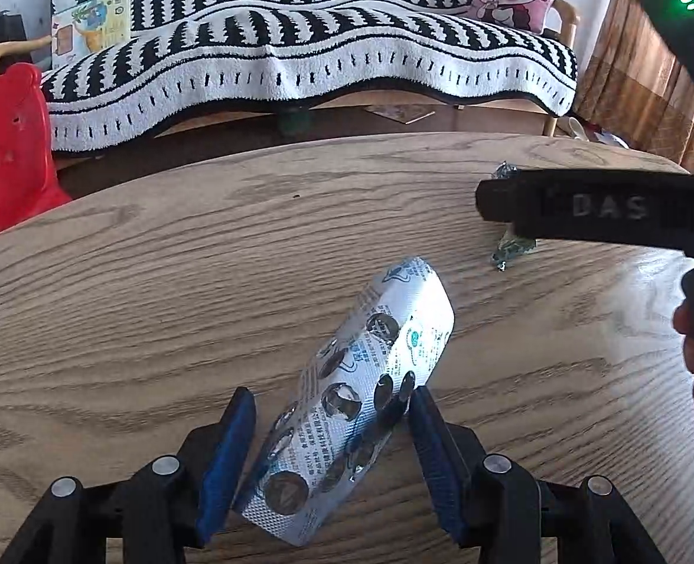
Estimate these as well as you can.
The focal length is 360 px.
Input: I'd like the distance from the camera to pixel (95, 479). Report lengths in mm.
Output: Around 97 mm.
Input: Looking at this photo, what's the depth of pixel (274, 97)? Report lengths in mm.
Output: 667 mm.
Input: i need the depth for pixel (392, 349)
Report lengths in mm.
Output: 113 mm from the camera.
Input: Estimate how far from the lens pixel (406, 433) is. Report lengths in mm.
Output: 120 mm from the camera.
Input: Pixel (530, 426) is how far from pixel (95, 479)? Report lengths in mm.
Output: Looks like 170 mm.
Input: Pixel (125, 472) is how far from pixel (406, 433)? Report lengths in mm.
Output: My estimate is 105 mm.
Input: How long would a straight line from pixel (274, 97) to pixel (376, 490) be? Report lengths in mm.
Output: Somewhere around 735 mm.
